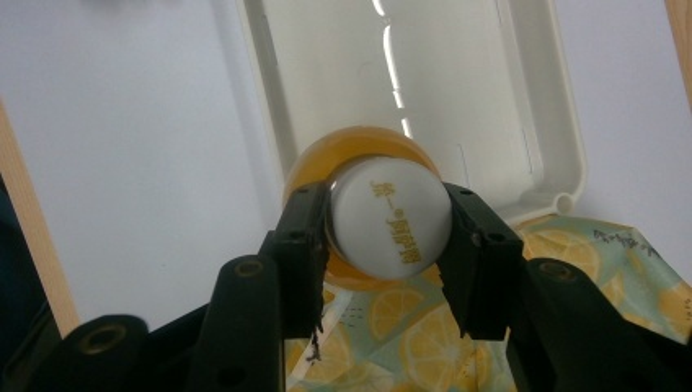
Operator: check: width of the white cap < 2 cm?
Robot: Nope.
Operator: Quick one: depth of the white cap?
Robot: 9.2 cm.
